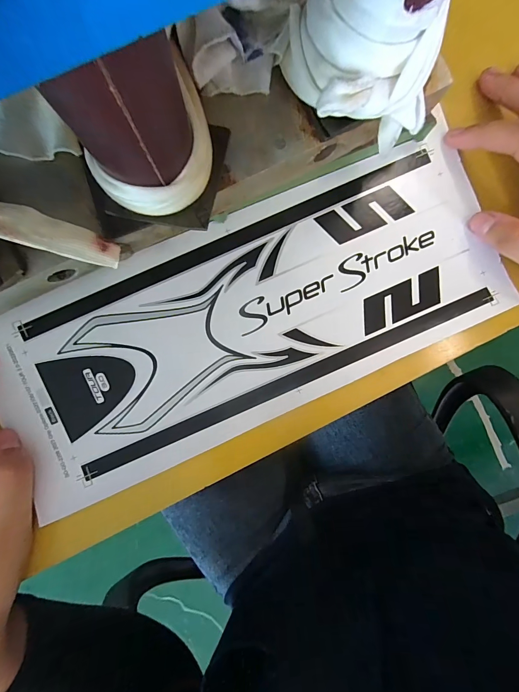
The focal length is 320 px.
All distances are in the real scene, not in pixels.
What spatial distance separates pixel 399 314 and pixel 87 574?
1.505 ft

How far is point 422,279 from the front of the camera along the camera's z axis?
203 mm

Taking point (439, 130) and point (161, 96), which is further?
point (439, 130)

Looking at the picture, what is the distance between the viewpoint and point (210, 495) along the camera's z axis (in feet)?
1.38

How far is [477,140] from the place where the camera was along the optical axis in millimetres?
189

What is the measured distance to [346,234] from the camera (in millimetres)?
201

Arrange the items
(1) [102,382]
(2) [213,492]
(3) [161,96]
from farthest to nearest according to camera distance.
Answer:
(2) [213,492], (1) [102,382], (3) [161,96]

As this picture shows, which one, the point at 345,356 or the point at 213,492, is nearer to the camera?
the point at 345,356

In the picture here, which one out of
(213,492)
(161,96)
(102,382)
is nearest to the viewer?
(161,96)

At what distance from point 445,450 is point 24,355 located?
0.49 meters

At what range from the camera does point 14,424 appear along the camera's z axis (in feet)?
0.64

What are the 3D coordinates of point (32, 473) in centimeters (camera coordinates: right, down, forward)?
(-12.7, 7.2, 18.5)

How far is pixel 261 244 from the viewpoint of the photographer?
20.0 cm

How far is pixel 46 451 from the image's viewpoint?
19.4 centimetres

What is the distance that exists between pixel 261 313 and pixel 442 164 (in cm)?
14.9

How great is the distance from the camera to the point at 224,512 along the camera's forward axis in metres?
0.42

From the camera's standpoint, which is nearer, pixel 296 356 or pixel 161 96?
pixel 161 96

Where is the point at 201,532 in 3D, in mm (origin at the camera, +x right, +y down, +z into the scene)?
(-76, 247, 429)

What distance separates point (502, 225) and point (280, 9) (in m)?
0.16

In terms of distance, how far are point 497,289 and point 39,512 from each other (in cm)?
30.7

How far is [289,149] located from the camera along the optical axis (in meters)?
0.16

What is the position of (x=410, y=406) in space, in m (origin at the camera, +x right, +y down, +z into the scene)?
(0.200, 0.080, 0.421)

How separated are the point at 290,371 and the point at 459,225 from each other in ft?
0.47
